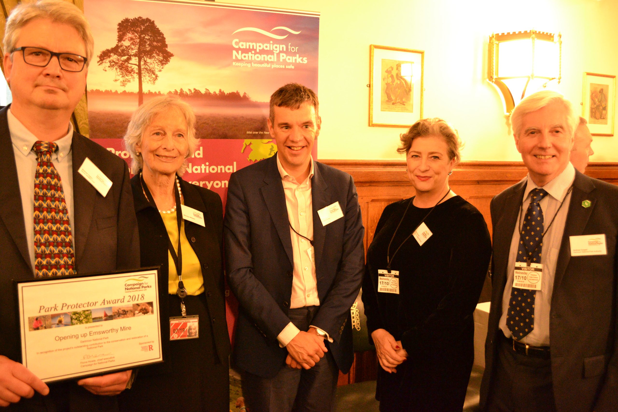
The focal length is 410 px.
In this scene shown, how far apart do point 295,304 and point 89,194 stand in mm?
1082

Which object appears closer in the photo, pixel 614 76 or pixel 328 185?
pixel 328 185

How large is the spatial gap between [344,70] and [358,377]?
267 cm

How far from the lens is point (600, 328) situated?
179 centimetres

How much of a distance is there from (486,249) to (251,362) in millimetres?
1305

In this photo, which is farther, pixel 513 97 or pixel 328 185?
pixel 513 97

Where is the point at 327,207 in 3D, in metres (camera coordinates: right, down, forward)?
(0.10, 0.01, 2.18)

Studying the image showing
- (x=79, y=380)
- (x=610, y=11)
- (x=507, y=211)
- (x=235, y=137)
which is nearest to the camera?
(x=79, y=380)

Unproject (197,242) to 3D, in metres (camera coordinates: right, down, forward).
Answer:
(-0.55, 0.18, 2.02)

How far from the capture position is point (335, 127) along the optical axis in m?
3.50

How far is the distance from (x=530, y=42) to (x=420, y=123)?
243 cm

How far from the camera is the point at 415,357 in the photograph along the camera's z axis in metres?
2.04

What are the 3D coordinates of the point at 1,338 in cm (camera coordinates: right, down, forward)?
(-100, 43, 134)

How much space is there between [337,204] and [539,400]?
1.30 metres

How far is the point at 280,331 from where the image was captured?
6.46 feet

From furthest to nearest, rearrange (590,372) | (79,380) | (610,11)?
(610,11)
(590,372)
(79,380)

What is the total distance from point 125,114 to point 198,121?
0.43m

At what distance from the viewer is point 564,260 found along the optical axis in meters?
1.80

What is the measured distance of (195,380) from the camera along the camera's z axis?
194 centimetres

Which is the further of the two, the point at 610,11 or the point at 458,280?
the point at 610,11

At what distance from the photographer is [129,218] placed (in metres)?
1.69

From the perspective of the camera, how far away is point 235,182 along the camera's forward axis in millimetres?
2168

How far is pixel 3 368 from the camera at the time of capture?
1.28 m
